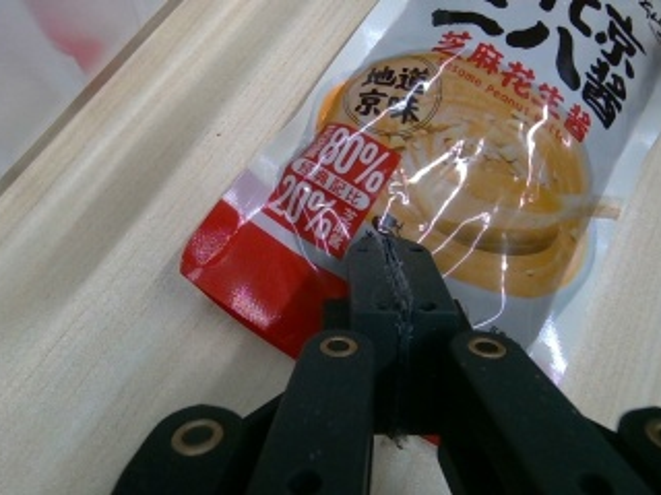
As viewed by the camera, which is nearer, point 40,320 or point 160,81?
point 40,320

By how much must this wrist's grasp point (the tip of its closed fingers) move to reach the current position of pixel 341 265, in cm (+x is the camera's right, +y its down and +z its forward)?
(-1.1, -0.4, -2.0)

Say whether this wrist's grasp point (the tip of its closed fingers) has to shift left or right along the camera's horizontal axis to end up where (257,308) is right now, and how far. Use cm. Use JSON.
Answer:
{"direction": "left", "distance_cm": 3.0}

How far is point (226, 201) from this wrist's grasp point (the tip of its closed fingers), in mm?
44

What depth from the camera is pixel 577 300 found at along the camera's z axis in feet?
0.39

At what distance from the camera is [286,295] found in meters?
0.11

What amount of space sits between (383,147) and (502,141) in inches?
1.16

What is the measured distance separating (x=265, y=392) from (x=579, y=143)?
0.10m

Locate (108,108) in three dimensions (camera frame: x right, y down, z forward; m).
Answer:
(-0.059, -0.037, 0.120)

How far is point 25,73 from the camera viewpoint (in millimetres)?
92

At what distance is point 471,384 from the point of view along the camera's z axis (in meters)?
0.06

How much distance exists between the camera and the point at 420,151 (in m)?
0.11

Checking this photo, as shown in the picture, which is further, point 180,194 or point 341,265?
point 180,194

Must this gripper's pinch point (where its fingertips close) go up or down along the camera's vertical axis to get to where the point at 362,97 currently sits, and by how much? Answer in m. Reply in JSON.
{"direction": "up", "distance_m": 0.045}

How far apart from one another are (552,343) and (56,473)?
119mm

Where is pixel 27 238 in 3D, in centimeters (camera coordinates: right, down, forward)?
(-7.2, -0.2, 10.8)

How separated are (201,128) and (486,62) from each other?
0.08 m

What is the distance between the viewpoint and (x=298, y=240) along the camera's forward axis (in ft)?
0.35

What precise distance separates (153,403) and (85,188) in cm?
5.5

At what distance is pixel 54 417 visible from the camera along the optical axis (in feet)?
0.32

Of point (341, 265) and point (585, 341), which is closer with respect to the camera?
point (341, 265)

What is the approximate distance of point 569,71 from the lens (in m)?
0.11

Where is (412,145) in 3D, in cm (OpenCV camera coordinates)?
(2.0, -2.4, 10.6)

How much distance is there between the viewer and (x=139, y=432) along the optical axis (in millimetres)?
99

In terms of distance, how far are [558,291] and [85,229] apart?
12.2 cm
